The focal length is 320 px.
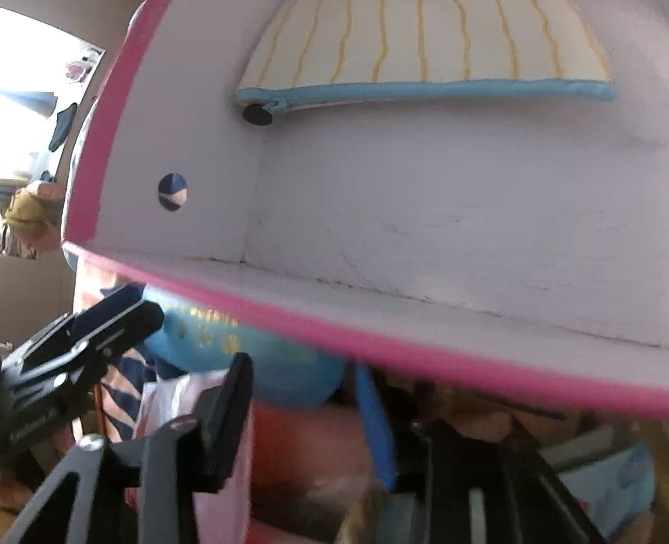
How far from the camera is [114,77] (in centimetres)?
9.5

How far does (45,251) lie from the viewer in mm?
1314

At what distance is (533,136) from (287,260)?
0.448ft

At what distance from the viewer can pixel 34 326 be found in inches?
50.23

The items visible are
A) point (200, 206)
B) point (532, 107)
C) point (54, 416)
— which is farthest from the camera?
point (200, 206)

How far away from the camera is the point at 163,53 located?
11.3 centimetres

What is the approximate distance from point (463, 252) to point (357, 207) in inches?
2.12

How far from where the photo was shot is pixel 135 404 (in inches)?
9.13

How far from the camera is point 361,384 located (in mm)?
104

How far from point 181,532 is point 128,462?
0.099ft

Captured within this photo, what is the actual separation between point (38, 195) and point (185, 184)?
1955mm

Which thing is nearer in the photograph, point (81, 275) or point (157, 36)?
point (157, 36)

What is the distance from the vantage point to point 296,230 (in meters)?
0.164

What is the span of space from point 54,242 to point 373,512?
2120 mm

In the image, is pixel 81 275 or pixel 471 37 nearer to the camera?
pixel 471 37

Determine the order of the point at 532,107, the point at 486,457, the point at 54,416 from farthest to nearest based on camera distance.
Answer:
the point at 532,107 → the point at 54,416 → the point at 486,457

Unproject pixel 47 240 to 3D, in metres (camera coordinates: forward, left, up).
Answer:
(1.312, 1.682, 0.209)

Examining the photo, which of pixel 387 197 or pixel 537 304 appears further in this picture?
pixel 387 197

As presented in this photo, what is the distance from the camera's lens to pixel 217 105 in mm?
150

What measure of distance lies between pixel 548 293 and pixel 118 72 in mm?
206

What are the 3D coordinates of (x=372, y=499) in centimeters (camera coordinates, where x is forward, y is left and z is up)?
(9.1, -1.5, -7.9)

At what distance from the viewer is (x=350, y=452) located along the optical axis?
12.0cm

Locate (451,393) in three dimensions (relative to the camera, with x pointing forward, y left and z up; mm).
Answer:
(121, -50, -50)
